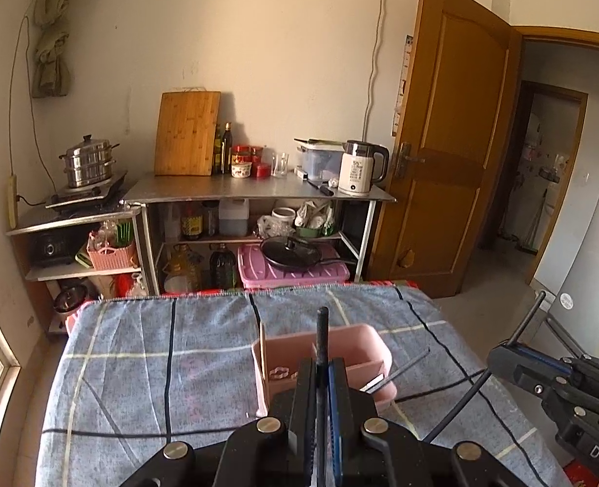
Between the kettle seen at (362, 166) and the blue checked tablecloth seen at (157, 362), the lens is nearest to the blue checked tablecloth.
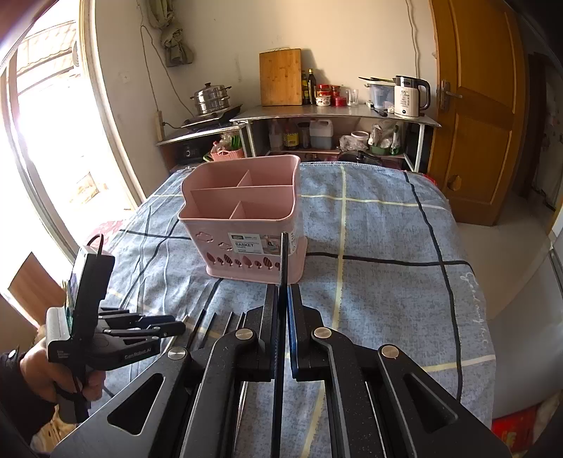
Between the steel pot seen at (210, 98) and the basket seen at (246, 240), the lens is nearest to the basket.
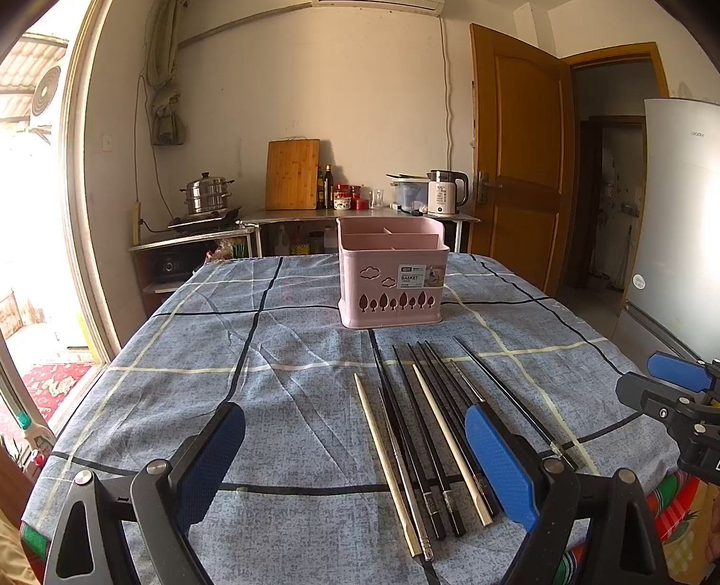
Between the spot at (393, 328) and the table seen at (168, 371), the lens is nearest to the table seen at (168, 371).
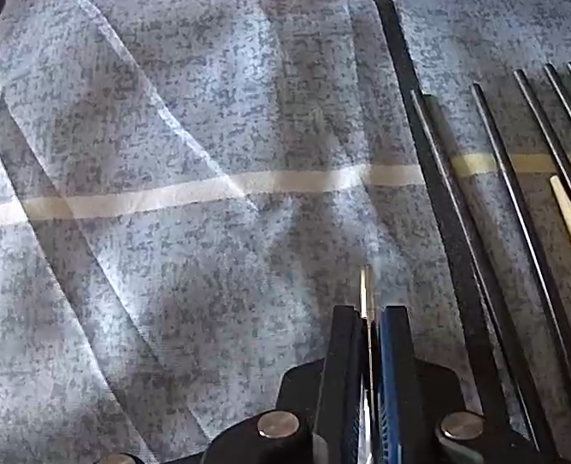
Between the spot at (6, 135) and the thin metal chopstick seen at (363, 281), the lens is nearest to the thin metal chopstick seen at (363, 281).
